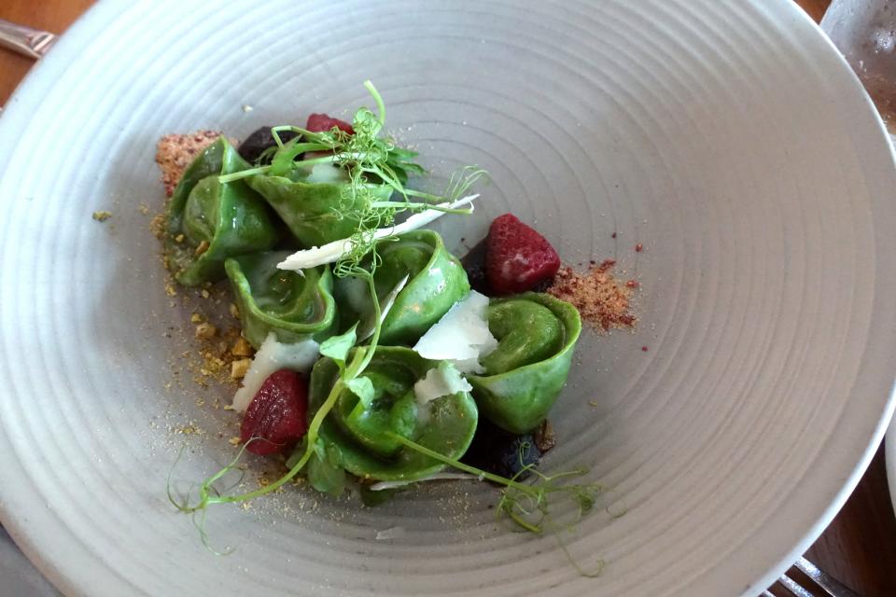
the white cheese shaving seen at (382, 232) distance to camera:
11 inches
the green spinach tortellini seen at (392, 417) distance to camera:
10 inches
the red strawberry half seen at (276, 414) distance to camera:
10 inches
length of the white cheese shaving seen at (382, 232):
2 inches
